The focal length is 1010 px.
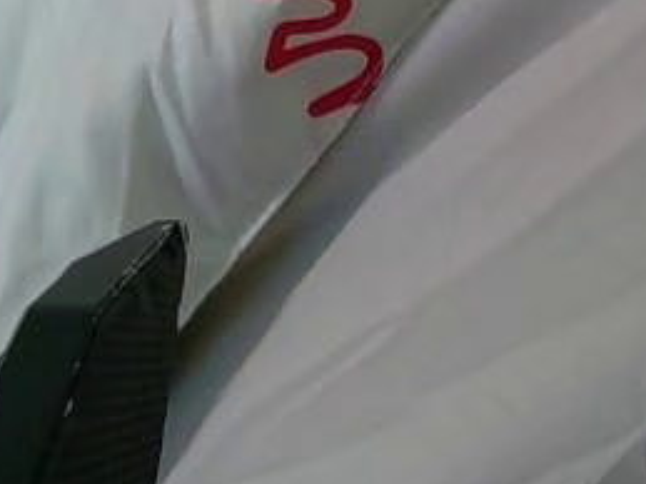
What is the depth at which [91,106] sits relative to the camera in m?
0.23

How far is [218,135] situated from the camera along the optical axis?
0.21 metres

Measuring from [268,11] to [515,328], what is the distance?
75 millimetres

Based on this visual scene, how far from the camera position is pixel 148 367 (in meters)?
0.10

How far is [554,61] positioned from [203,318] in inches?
4.07

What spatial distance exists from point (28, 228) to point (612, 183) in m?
0.14

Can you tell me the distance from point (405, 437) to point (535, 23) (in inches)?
3.25

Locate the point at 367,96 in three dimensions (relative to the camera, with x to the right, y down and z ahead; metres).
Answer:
(0.009, -0.030, 0.204)

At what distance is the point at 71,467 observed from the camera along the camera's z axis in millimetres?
80

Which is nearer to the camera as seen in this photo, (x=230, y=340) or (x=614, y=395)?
(x=614, y=395)

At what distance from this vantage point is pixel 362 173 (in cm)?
21.4

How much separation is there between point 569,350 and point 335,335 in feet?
0.19

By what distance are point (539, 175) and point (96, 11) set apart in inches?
4.46

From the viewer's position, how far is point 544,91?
0.18m

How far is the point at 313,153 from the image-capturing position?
0.21 metres

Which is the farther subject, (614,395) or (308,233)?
(308,233)

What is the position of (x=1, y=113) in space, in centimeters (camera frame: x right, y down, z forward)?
(-8.2, -3.3, 26.6)

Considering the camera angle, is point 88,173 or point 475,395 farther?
point 88,173

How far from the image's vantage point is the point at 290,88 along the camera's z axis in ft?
0.65

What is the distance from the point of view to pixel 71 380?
81 mm

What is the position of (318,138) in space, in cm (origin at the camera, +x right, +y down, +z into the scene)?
(-0.1, -2.1, 20.5)
